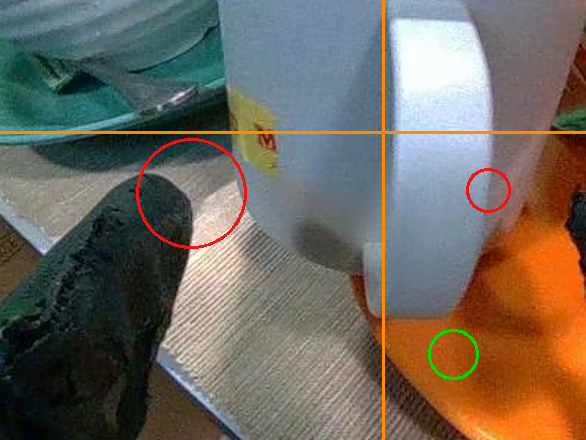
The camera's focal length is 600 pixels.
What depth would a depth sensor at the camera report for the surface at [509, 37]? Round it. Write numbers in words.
four inches
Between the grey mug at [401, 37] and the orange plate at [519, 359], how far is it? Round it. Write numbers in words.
three inches
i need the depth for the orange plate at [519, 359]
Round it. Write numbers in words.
five inches
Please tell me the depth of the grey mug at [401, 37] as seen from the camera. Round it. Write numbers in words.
three inches
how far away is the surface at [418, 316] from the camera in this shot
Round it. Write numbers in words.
four inches
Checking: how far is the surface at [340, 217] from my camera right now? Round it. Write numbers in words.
five inches
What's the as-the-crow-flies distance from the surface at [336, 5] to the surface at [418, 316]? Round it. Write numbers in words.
two inches
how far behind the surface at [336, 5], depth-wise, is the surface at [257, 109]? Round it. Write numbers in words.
one inch
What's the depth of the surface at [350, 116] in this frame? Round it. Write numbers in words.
four inches
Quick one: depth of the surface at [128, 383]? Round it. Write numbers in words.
three inches
